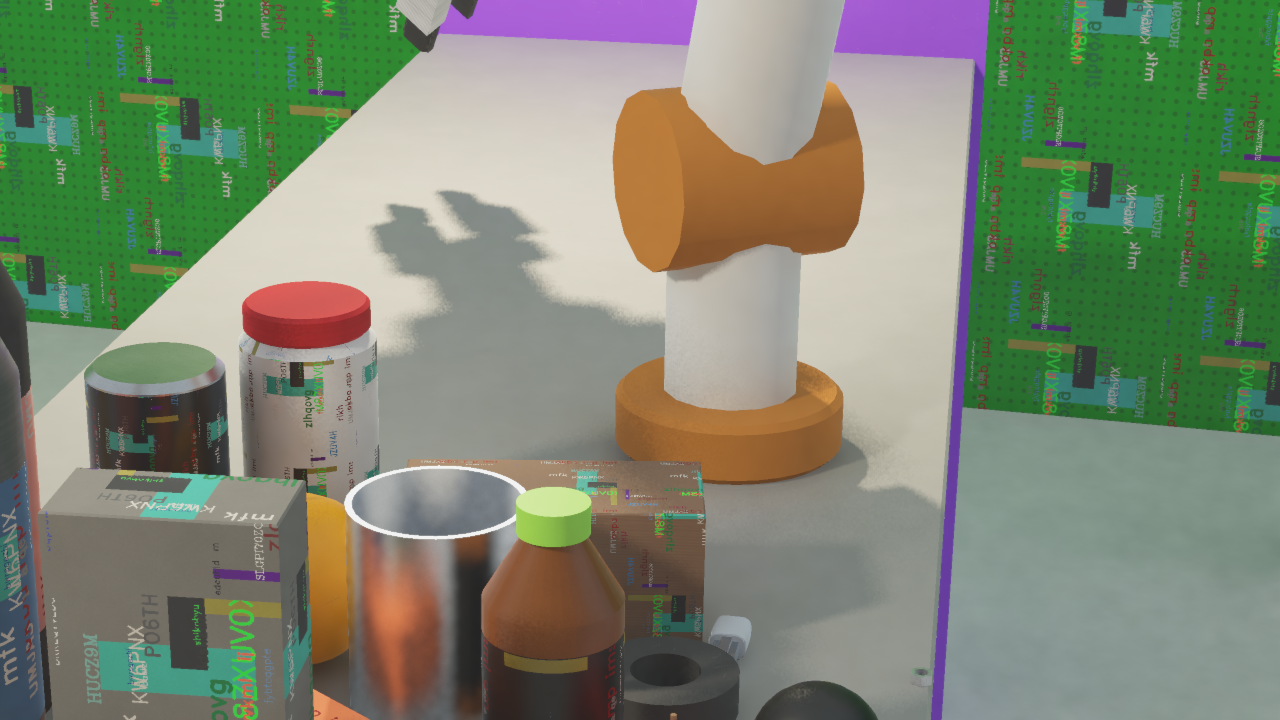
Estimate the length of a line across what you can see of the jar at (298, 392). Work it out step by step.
Real size ≈ 6.6 cm
Edges: (240, 394), (377, 391)
Apparent size = √((377 - 240)² + (394 - 391)²) = 137 px
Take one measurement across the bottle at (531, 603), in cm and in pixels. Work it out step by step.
Real size ≈ 5.7 cm
Edges: (481, 603), (624, 603)
Apparent size = 624 - 481 = 143 px
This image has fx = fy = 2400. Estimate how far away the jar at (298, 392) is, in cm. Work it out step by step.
Distance from the camera = focal length · real size / apparent size = 2400 · 6.6 / 137 = 115.6 cm
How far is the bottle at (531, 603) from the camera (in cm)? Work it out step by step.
Distance from the camera = focal length · real size / apparent size = 2400 · 5.7 / 143 = 95.7 cm
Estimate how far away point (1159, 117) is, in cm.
340.2
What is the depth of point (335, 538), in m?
1.08
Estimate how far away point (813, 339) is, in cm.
155.2
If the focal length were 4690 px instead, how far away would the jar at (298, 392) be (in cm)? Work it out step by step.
Distance from the camera = focal length · real size / apparent size = 4690 · 6.6 / 137 = 225.9 cm
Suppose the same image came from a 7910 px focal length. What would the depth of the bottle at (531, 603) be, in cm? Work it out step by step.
Distance from the camera = focal length · real size / apparent size = 7910 · 5.7 / 143 = 315.3 cm
